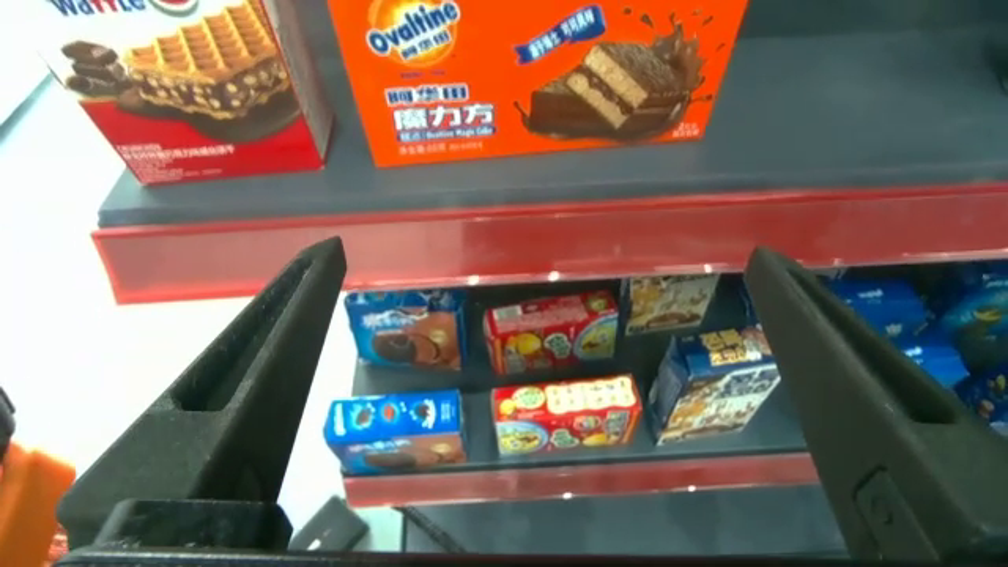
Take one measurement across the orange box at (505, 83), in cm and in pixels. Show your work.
True size ≈ 17.3 cm
Edge pixels: (352, 83), (720, 83)
Size in the image = 720 - 352 = 368 px
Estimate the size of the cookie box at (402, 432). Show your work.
True size ≈ 14.2 cm
Edge pixels: (327, 439), (461, 427)
Size in the image = √((461 - 327)² + (439 - 427)²) = 135 px
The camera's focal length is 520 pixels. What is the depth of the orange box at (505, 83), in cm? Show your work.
Distance from the camera = focal length · true size / size in the image = 520 · 17.3 / 368 = 24.4 cm
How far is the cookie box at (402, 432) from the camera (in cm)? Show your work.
Distance from the camera = focal length · true size / size in the image = 520 · 14.2 / 135 = 54.7 cm
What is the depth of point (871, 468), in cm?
8.1
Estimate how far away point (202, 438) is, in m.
0.07
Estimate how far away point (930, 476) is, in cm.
7.0
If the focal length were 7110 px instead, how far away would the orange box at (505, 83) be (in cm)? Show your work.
Distance from the camera = focal length · true size / size in the image = 7110 · 17.3 / 368 = 334.2 cm
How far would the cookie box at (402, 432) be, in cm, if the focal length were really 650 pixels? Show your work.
Distance from the camera = focal length · true size / size in the image = 650 · 14.2 / 135 = 68.4 cm
